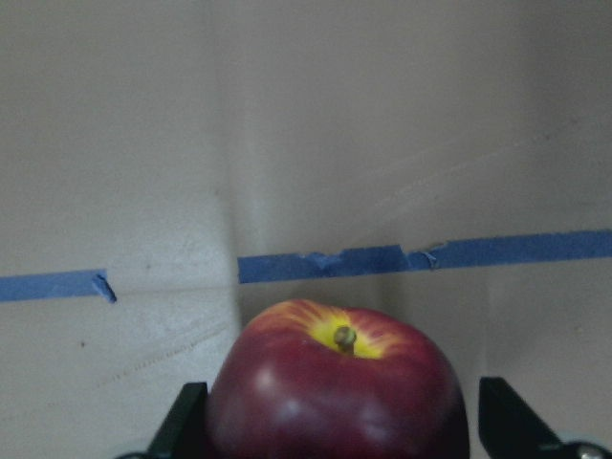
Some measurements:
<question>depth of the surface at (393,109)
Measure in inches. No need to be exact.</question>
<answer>It's about 6in away.</answer>
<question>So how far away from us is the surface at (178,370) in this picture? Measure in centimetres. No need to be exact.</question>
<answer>It's roughly 17cm from the lens.</answer>
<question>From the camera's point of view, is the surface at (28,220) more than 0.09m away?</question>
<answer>yes</answer>
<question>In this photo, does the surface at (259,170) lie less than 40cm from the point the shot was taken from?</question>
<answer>yes</answer>
